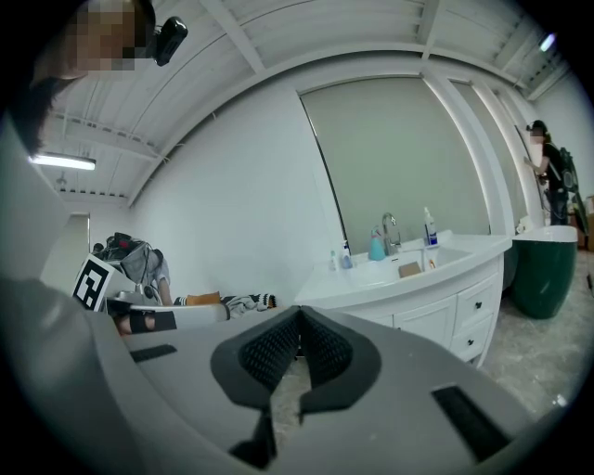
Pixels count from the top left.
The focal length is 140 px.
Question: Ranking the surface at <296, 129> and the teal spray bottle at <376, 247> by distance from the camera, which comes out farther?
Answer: The surface at <296, 129> is deeper.

